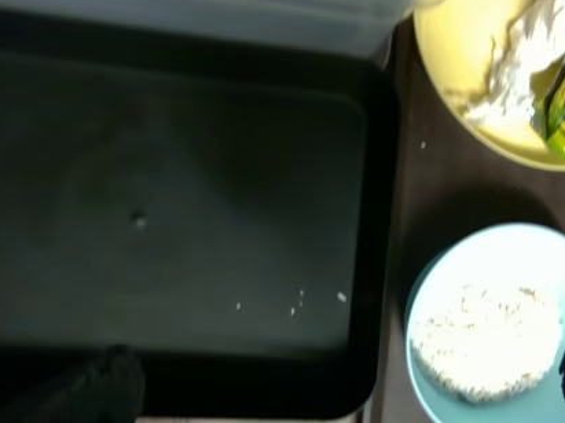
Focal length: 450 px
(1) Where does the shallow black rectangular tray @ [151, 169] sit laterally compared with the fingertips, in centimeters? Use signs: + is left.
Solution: 11
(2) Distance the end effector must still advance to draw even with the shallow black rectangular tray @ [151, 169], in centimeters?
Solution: 16
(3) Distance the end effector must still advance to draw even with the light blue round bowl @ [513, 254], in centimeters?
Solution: 17
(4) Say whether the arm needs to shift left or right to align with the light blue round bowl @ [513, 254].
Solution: right
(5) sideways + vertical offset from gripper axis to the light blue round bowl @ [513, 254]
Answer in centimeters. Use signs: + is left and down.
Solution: [-10, 7]
